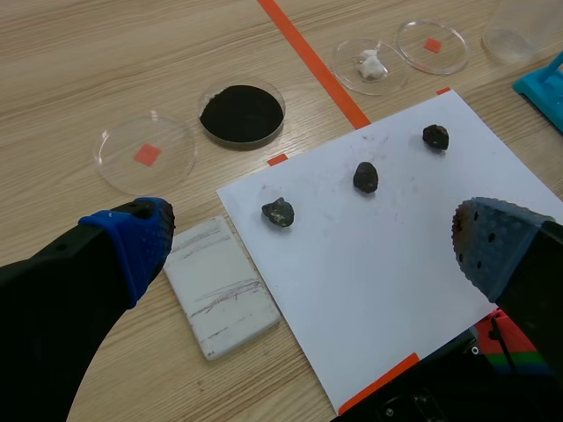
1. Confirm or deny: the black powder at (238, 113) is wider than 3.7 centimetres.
yes
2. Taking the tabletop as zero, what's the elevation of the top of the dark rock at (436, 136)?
2.1 centimetres
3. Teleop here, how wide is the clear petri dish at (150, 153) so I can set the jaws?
8.9 centimetres
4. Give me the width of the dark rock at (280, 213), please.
2.2 centimetres
